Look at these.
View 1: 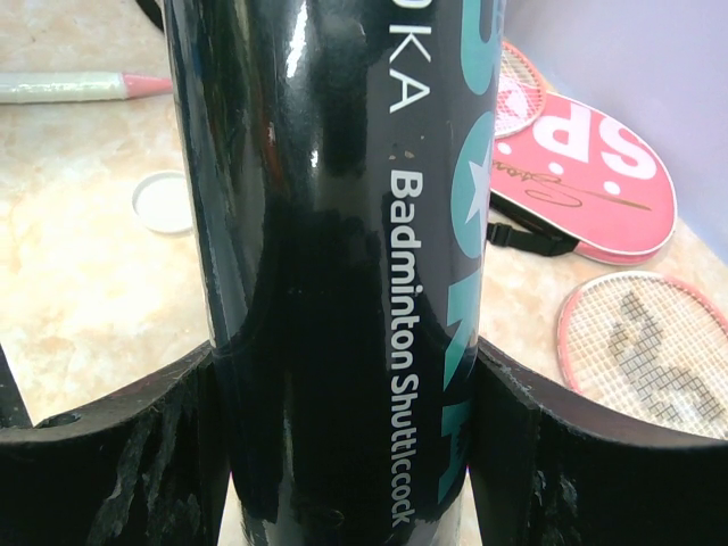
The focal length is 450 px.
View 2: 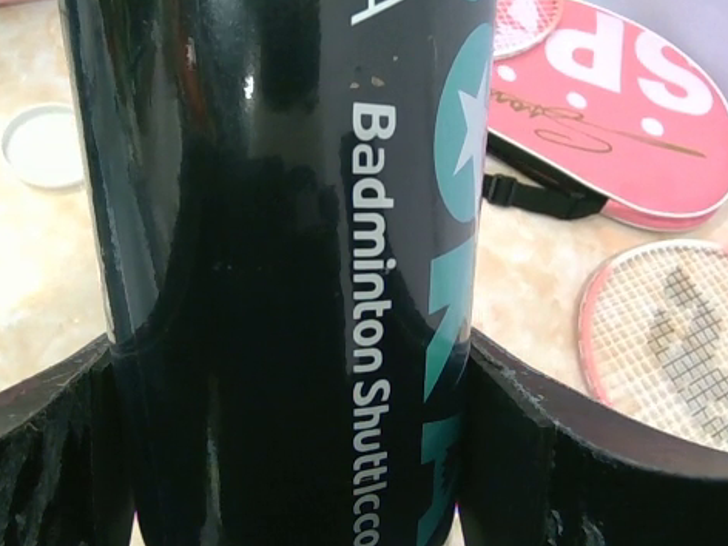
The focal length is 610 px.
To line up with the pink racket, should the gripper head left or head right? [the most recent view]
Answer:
right
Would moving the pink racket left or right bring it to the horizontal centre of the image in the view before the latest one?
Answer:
left
